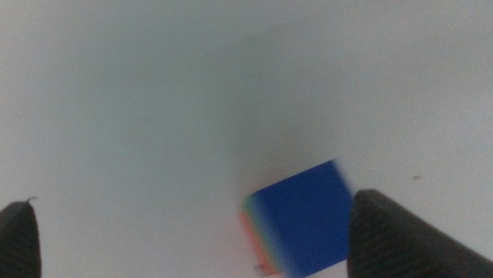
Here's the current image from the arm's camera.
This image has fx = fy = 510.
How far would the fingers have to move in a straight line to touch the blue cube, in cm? 16.9 cm
